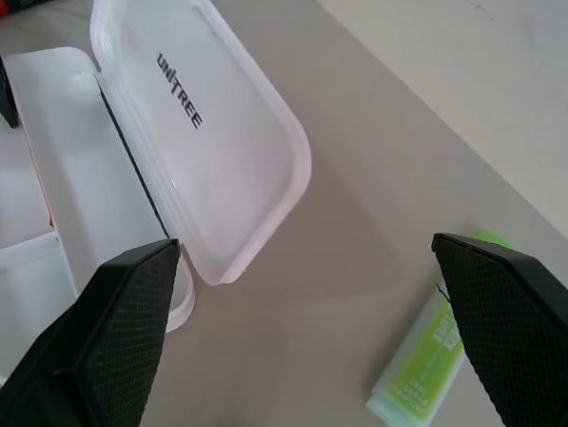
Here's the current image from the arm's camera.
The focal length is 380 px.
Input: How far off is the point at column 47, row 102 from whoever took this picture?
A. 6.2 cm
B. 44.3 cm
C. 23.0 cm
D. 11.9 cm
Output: C
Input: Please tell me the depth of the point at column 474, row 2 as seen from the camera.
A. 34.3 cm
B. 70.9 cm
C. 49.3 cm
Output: A
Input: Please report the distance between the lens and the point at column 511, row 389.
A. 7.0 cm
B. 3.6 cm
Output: A
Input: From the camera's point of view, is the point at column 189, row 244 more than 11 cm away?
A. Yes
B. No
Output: A
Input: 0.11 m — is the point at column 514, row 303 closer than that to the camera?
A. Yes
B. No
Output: A
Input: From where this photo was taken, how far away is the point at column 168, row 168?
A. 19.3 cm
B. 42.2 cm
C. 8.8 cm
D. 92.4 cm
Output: A
